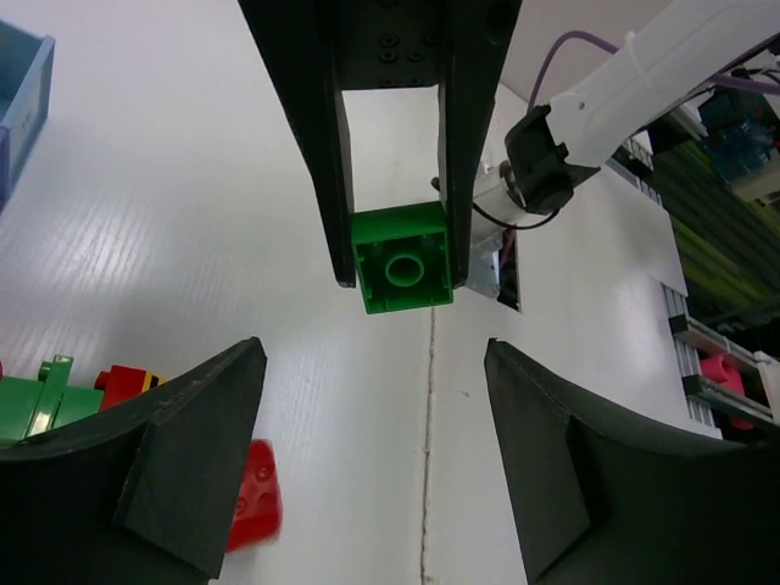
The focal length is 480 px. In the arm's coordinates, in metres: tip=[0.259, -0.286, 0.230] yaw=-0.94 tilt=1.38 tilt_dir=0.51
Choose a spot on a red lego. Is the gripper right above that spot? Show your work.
Red lego: pixel (258, 506)
Where the gripper would land: (203, 453)
Offset right in the picture ≈ 0.032 m
Offset up in the picture ≈ -0.033 m
Picture right, in the arm's axes = (cos(yaw), sin(yaw)) = (cos(-0.94), sin(-0.94)) = (0.590, -0.808)
Picture up, in the arm's axes = (-sin(yaw), cos(yaw)) = (0.808, 0.590)
Move = offset right × picture right + offset up × picture up = 0.032 × (0.590, -0.808) + (-0.033) × (0.808, 0.590) = (-0.008, -0.045) m
Goal = tip + move = (0.259, -0.286) + (-0.008, -0.045) = (0.251, -0.331) m
Length of the move = √((-0.008)² + (-0.045)²) = 0.046 m
Lined up (within 0.02 m)? 0.046 ≥ 0.02, so no
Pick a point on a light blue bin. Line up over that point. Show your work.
Light blue bin: pixel (26, 54)
Where the gripper would land: (203, 453)
Offset right in the picture ≈ -0.156 m
Offset up in the picture ≈ 0.213 m
Picture right, in the arm's axes = (cos(yaw), sin(yaw)) = (cos(-0.94), sin(-0.94)) = (0.590, -0.808)
Picture up, in the arm's axes = (-sin(yaw), cos(yaw)) = (0.808, 0.590)
Move = offset right × picture right + offset up × picture up = -0.156 × (0.590, -0.808) + 0.213 × (0.808, 0.590) = (0.080, 0.252) m
Goal = tip + move = (0.259, -0.286) + (0.080, 0.252) = (0.339, -0.034) m
Length of the move = √(0.080² + 0.252²) = 0.264 m
Lined up before moving (within 0.02 m)? 0.264 ≥ 0.02, so no
